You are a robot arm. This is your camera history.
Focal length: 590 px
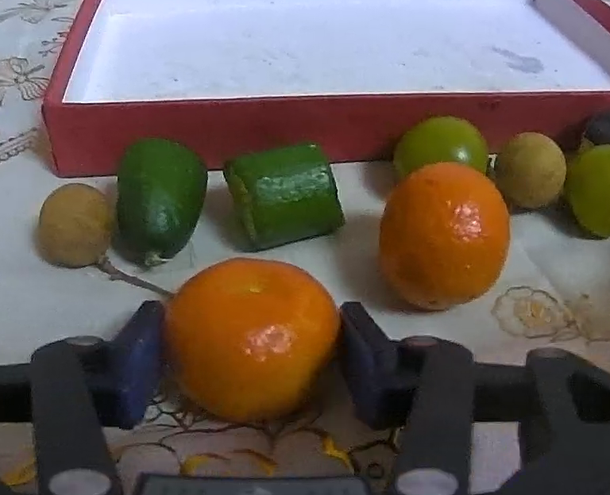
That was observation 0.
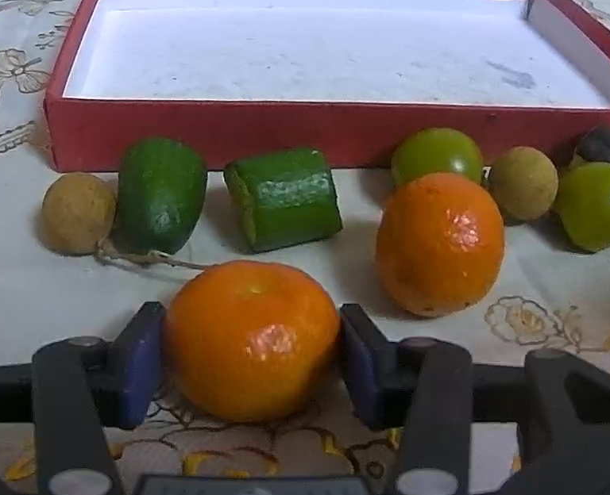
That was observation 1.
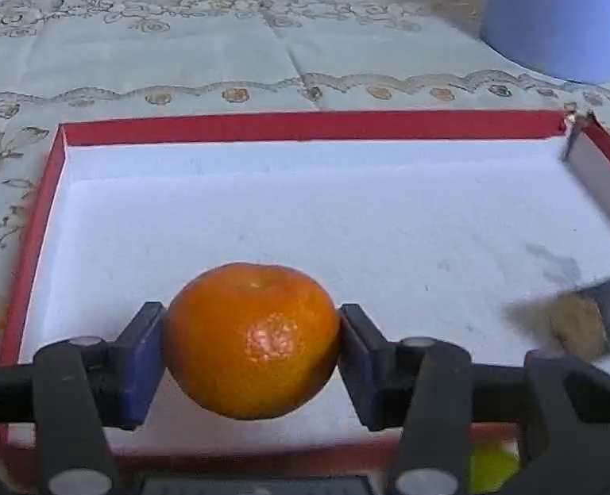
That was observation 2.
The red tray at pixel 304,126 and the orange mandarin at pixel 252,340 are 8.1 inches apart.
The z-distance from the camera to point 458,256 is 11.3 inches.
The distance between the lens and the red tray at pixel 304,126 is 12.4 inches.
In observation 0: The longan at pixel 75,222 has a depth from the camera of 7.1 inches.
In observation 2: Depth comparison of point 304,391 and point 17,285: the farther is point 17,285.
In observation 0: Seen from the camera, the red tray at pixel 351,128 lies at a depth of 8.8 inches.
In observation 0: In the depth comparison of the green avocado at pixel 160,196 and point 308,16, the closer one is the green avocado at pixel 160,196.
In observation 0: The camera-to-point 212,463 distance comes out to 5.4 inches.
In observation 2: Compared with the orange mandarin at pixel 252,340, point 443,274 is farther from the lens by 5.9 inches.
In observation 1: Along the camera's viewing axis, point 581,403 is 3.4 inches out.
